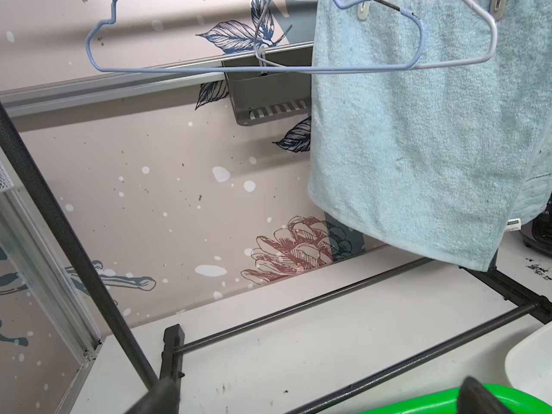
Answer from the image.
(1) Robot: what's my move to the blue towel seen at column 435, row 146 in my own frame, on all axes?
Options: 160 mm left / 2 mm up / 326 mm forward | 160 mm right / 2 mm up / 326 mm forward
Solution: 160 mm right / 2 mm up / 326 mm forward
